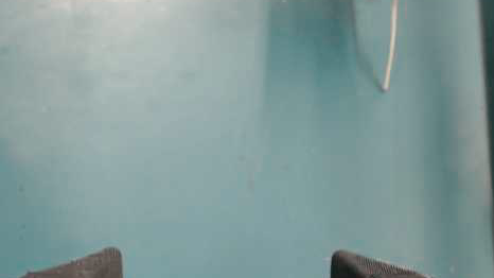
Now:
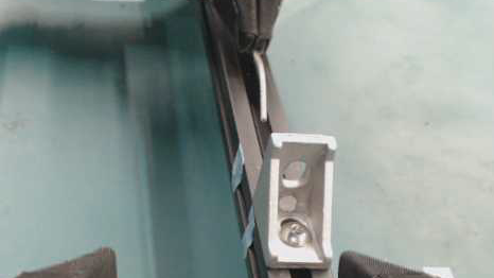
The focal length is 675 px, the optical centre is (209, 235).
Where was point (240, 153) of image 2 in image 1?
out of view
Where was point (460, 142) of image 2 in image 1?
out of view
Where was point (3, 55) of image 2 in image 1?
out of view
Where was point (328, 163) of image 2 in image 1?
out of view
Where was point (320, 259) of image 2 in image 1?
out of view
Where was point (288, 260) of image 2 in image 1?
out of view
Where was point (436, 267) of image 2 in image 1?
out of view
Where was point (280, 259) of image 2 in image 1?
out of view
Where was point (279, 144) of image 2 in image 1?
out of view
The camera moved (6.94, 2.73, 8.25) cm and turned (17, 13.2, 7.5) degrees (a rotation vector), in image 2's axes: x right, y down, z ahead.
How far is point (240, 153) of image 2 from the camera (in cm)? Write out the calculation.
Match in image 1: out of view, so can't triangulate
Depth ≈ 22.9 cm
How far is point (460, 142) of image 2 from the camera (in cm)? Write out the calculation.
Match in image 1: out of view, so can't triangulate
Depth ≈ 31.2 cm
